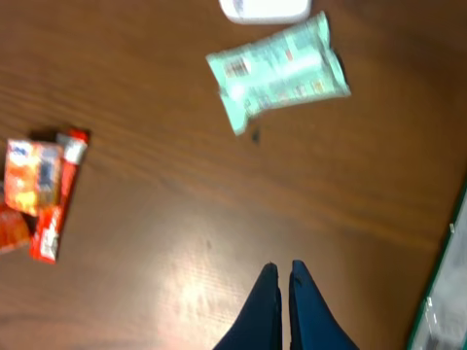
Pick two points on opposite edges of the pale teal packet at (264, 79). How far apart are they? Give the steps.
Real size ≈ 13.4 cm
Edge pixels: (220, 96), (334, 53)
Size in pixels = √((334 - 220)² + (96 - 53)²) = 122 px
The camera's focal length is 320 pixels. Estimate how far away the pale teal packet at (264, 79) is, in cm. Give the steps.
Distance from the camera = focal length · real size / size in pixels = 320 · 13.4 / 122 = 35.1 cm
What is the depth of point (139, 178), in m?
0.360
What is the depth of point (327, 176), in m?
0.353
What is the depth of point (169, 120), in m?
0.354
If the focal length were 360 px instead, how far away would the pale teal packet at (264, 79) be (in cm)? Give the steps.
Distance from the camera = focal length · real size / size in pixels = 360 · 13.4 / 122 = 39.5 cm
